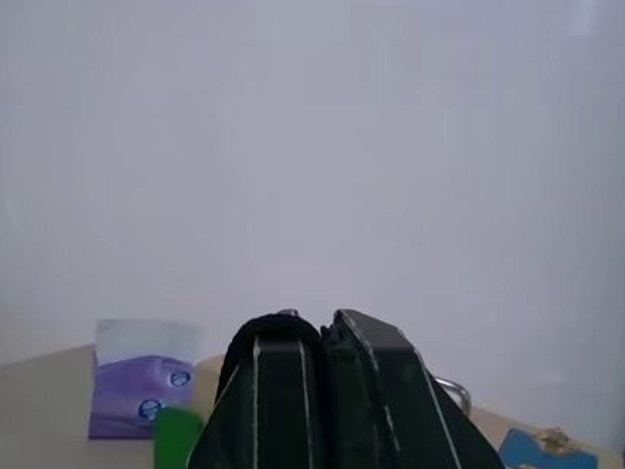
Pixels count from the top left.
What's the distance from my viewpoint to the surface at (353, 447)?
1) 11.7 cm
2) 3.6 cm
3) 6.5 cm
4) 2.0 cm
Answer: 3)
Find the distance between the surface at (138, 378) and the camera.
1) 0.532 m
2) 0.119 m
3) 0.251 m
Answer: 1)
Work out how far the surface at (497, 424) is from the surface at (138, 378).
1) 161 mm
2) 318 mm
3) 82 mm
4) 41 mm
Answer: 2)
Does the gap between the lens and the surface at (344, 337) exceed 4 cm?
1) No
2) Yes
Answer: 2)
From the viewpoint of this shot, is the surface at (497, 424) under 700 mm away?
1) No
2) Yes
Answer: 2)
